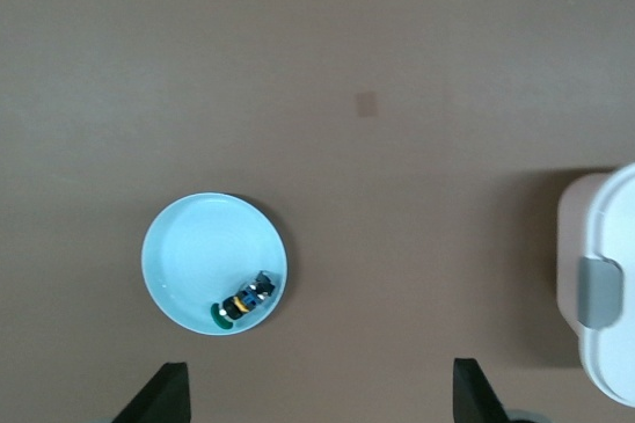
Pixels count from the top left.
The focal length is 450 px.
Input: Is the width of the plate at (x=187, y=253) above 30cm? Answer in JSON.
Output: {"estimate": false}
